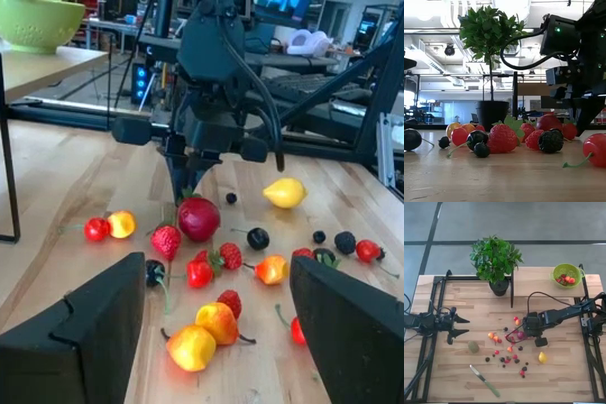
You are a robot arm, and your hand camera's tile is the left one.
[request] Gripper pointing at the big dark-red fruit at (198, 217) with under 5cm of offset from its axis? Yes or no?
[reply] No.
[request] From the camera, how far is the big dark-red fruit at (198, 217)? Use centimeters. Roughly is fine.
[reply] 42
